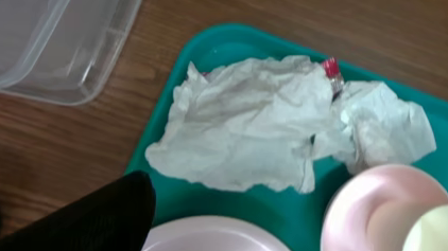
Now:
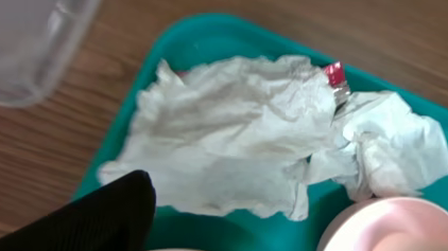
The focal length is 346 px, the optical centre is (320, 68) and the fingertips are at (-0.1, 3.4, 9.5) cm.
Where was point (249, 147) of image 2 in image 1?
[264, 128]
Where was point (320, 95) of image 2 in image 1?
[319, 85]
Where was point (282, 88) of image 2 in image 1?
[288, 80]
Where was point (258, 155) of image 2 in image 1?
[271, 134]
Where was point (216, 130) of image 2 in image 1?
[236, 115]
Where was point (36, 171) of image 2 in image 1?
[89, 159]
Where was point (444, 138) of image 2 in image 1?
[427, 119]
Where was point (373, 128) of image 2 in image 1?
[365, 113]
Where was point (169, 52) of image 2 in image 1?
[193, 57]
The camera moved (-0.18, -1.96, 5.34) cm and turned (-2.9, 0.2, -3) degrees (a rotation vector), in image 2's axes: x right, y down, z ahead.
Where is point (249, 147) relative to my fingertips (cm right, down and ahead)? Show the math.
Match in image 1: (264, 128)
Lens distortion: small
Without the rotation = (264, 128) rotated by (2.9, -0.2, 3) degrees = (261, 107)
Shift in y = 107 - 147 = -40 px
Pixels from centre = 107 - 68 = 39 px
Depth = (focal length × move down - pixels from centre × move ahead) / shift = (346 × (-1.96) - 39 × 5.34) / (-40) = (-678.16 - 208.26) / (-40) = -886.42 / (-40) = 22.2 cm
Right of the camera = (x - centre x) × depth / focal length = (249 - 320) × 22.2 / 346 = -4.6 cm
Down from the camera = (y - centre y) × depth / focal length = (147 - 68) × 22.2 / 346 = 5.1 cm
Offset = (right, down, depth) - fingertips = (-4.6, 5.1, 22.2) - (-0.1, 3.4, 9.5) = (-4.5, 1.7, 12.7) cm
Would closing now pinch that exact spot? no
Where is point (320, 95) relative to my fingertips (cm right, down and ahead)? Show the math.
Match in image 1: (319, 85)
Lens distortion: small
Without the rotation = (319, 85) rotated by (2.9, -0.2, 3) degrees = (317, 67)
Shift in y = 67 - 95 = -28 px
Pixels from centre = 67 - 68 = -1 px
Depth = (focal length × move down - pixels from centre × move ahead) / shift = (346 × (-1.96) - (-1) × 5.34) / (-28) = (-678.16 - (-5.34)) / (-28) = -672.82 / (-28) = 24.0 cm
Right of the camera = (x - centre x) × depth / focal length = (320 - 320) × 24.0 / 346 = 0.0 cm
Down from the camera = (y - centre y) × depth / focal length = (95 - 68) × 24.0 / 346 = 1.9 cm
Offset = (right, down, depth) - fingertips = (0.0, 1.9, 24.0) - (-0.1, 3.4, 9.5) = (0.1, -1.5, 14.5) cm
Would closing now pinch that exact spot? no
